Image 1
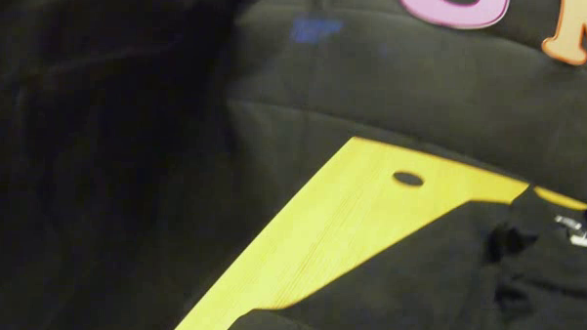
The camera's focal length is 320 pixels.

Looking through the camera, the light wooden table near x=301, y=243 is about 31.7 cm away.
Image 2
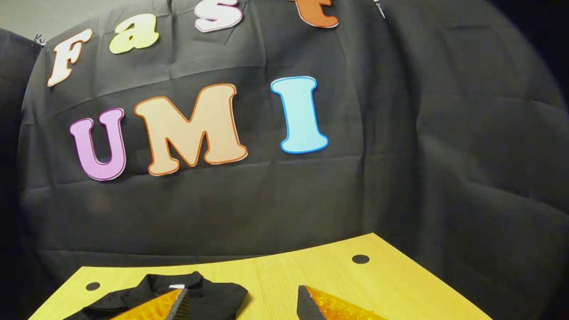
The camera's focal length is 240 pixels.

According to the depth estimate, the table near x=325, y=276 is 51.8 cm from the camera.
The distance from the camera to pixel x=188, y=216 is 73.5 cm.
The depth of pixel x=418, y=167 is 91.0 cm.
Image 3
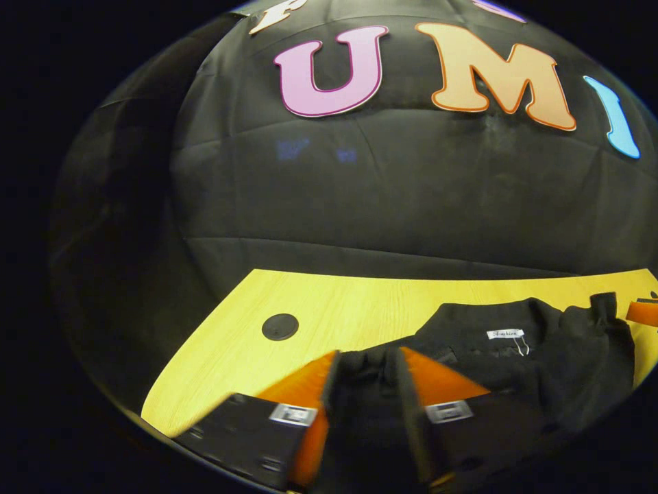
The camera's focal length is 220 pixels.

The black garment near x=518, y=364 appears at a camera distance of 12.0 cm.
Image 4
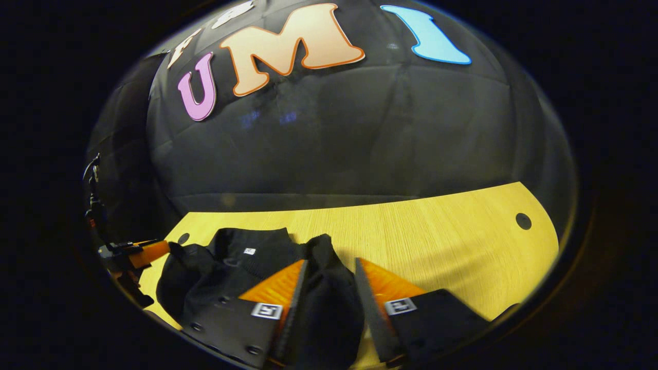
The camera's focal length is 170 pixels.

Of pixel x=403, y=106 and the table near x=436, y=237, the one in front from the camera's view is the table near x=436, y=237.
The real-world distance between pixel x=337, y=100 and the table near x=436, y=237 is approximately 34.6 cm.
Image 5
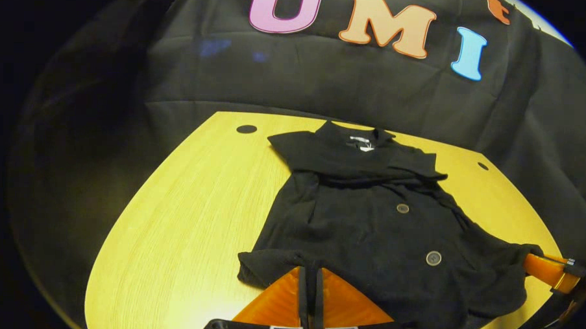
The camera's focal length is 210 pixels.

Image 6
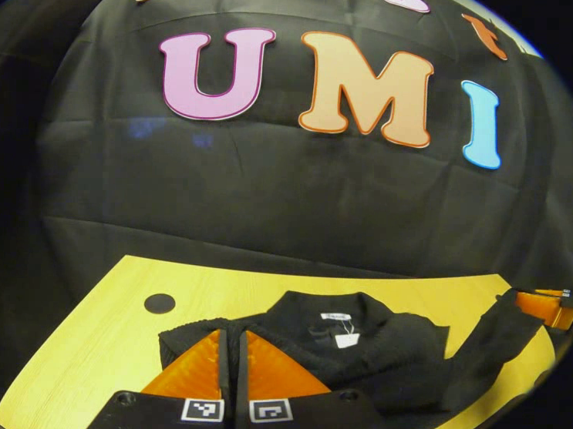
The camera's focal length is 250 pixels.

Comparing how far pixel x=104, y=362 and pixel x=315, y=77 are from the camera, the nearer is pixel x=104, y=362.
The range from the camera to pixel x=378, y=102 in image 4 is 28.3 cm.
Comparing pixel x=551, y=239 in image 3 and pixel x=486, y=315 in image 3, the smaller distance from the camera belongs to pixel x=486, y=315 in image 3.
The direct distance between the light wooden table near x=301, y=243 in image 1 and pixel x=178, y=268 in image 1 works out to 60.3 cm.
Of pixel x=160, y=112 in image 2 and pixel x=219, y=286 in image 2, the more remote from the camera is pixel x=160, y=112 in image 2.
